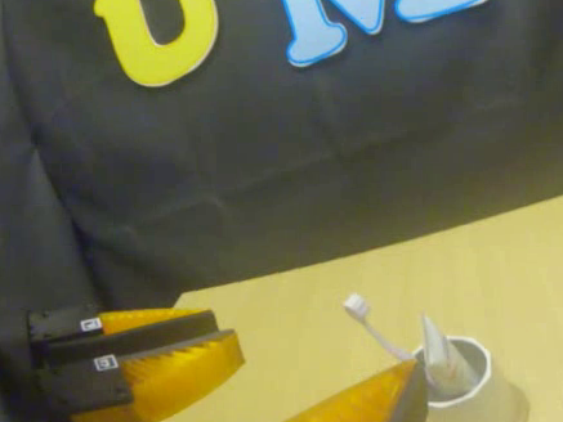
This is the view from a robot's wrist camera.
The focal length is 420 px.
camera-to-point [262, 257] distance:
894 mm
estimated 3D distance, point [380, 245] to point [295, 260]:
188 mm
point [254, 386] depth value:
562 mm
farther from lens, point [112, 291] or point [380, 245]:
Point [112, 291]
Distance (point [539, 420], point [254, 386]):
389 mm
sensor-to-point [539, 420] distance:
287 mm
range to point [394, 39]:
578 mm
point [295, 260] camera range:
861 mm
